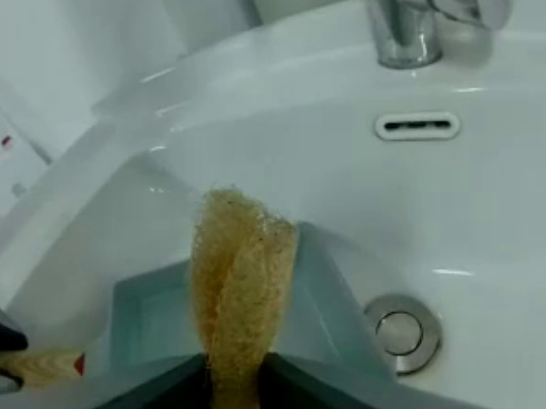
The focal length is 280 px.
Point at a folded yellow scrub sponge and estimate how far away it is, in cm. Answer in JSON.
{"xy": [244, 287], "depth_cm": 10.3}
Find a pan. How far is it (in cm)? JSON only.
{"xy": [182, 314], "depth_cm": 25.8}
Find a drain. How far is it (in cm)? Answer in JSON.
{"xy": [400, 332], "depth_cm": 18.9}
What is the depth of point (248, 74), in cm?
28.1
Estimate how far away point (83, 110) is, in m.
0.580
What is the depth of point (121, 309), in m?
0.252
